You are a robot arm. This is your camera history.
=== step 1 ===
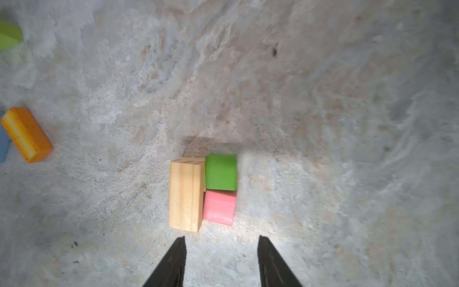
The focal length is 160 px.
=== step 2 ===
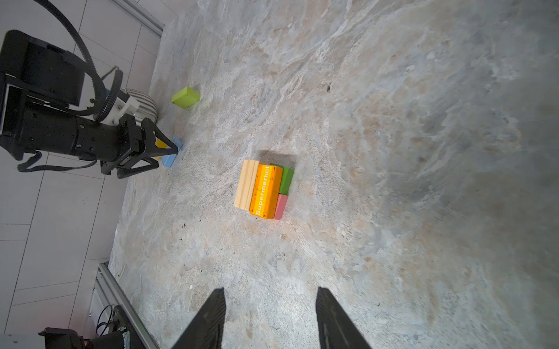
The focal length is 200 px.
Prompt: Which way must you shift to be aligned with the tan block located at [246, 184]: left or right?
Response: Left.

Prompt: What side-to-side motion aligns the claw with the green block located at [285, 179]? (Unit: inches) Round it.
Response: Right: 1 inch.

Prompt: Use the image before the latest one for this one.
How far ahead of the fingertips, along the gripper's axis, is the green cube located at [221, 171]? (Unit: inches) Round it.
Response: 3 inches.

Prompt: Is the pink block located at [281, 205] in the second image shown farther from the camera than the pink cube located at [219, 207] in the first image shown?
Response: Yep.

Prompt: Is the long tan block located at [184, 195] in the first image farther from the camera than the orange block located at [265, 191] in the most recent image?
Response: Nope.

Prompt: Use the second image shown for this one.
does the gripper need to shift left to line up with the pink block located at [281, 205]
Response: Nope.

